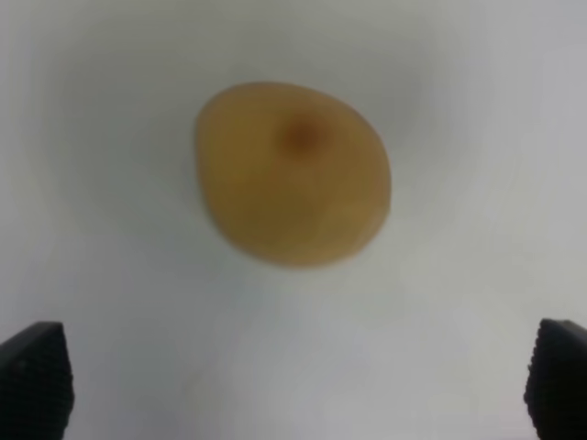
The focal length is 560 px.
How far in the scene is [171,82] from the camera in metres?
0.220

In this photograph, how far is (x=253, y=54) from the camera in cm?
22.1

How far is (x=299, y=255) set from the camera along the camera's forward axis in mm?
217

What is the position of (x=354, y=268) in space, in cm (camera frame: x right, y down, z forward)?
(2.3, 1.9, 22.1)

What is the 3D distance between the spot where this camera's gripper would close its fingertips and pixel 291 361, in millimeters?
106

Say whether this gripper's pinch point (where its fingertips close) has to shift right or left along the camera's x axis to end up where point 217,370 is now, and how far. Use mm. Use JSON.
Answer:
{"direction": "left", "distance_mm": 33}

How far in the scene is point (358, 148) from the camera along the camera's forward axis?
21.8cm

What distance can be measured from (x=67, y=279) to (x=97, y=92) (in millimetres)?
73

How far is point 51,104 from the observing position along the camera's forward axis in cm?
21.9

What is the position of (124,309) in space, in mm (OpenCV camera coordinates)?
(-66, 34, 217)

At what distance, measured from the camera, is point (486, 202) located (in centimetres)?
22.1

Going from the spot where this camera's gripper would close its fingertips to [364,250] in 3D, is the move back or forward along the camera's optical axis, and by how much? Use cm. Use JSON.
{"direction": "forward", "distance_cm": 10.1}

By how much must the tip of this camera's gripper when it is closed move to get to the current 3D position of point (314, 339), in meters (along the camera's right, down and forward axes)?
(0.005, 0.017, 0.102)

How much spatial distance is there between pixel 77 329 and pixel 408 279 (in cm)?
12.9

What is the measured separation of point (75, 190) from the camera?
217mm

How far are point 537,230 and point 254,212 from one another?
0.365 feet

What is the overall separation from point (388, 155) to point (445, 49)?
4.8cm

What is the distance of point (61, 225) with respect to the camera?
21.7 cm

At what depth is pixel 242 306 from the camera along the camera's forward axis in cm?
22.1

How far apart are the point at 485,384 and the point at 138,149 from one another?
165 mm

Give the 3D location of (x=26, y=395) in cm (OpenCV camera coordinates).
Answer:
(-4.7, 3.0, 9.8)

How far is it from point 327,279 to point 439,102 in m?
0.083
